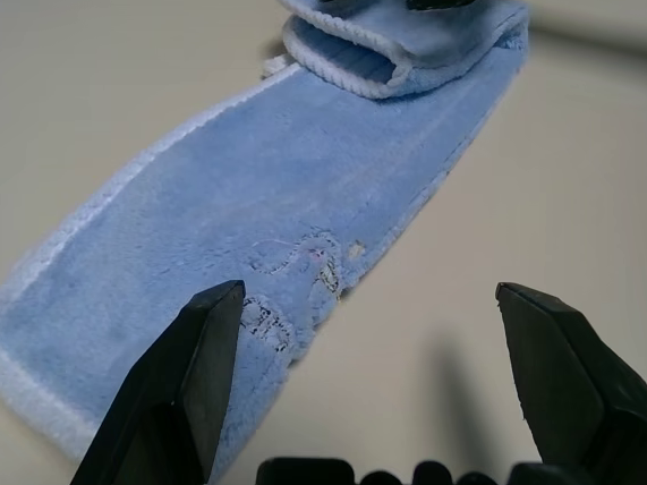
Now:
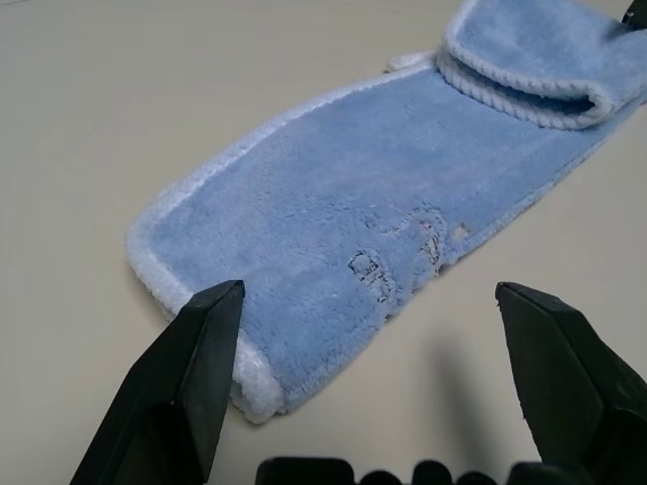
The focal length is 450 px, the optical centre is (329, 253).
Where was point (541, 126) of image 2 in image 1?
[423, 112]
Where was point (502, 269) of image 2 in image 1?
[404, 282]
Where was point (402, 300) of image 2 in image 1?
[305, 342]
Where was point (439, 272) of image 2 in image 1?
[341, 298]
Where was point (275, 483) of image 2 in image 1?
on the gripper
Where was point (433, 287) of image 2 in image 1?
[334, 317]
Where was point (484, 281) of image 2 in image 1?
[386, 300]
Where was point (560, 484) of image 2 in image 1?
on the gripper
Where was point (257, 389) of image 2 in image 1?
out of view
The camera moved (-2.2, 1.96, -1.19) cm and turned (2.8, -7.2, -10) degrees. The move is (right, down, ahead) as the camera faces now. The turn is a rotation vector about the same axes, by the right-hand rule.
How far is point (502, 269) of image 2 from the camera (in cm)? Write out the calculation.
Same point in image 1: (404, 282)
Lens distortion: small
Without the rotation = (404, 282) rotated by (-2.8, 7.2, 10) degrees = (456, 323)
Parallax in y = 323 - 269 = 54 px
Pixels from centre = 323 - 253 = 70 px
Depth = (focal length * move down - pixels from centre * move ahead) / parallax = (450 * 1.96 - 70 * (-1.19)) / 54 = (882 - (-83.3)) / 54 = 965.3 / 54 = 17.9 cm
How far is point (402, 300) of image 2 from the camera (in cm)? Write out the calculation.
Same point in image 1: (305, 342)
Lens distortion: small
Without the rotation = (305, 342) rotated by (-2.8, 7.2, 10) degrees = (344, 364)
Parallax in y = 364 - 300 = 64 px
Pixels from centre = 364 - 253 = 111 px
Depth = (focal length * move down - pixels from centre * move ahead) / parallax = (450 * 1.96 - 111 * (-1.19)) / 64 = (882 - (-132.09)) / 64 = 1014.09 / 64 = 15.8 cm
